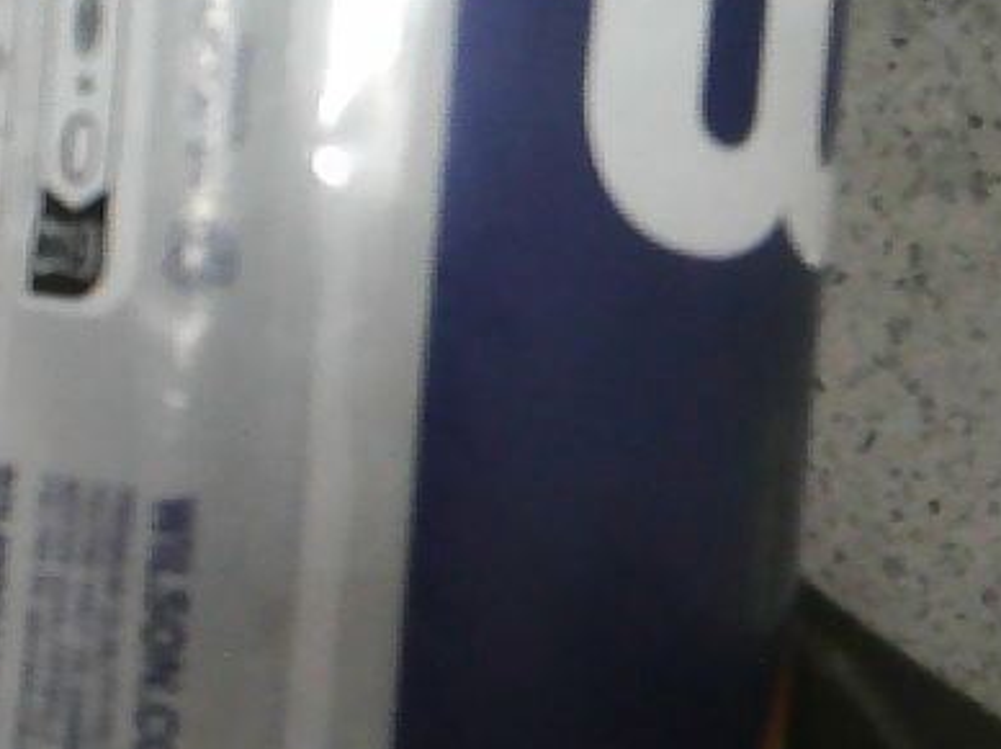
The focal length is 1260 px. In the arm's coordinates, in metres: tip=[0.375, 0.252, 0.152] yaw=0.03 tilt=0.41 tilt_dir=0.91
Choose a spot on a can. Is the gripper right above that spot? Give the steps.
Can: at (387, 181)
Where the gripper would land: (351, 655)
Gap right in the image ≈ -0.009 m, after correcting for the viewing angle (in raw pixels, the point is right of the landing spot)
Gap up in the image ≈ 0.041 m
Image right, in the arm's axes = (cos(yaw), sin(yaw)) = (cos(0.03), sin(0.03)) = (1.000, 0.030)
Image up, in the arm's axes = (-sin(yaw), cos(yaw)) = (-0.030, 1.000)
Move = gap right · image right + gap up · image up = -0.009 · (1.000, 0.030) + 0.041 · (-0.030, 1.000) = (-0.010, 0.041) m
Target = tip + move = (0.375, 0.252) + (-0.010, 0.041) = (0.365, 0.293) m
Distance to move = √((-0.010)² + 0.041²) = 0.042 m
Lined up (within 0.02 m)? 0.042 ≥ 0.02, so no
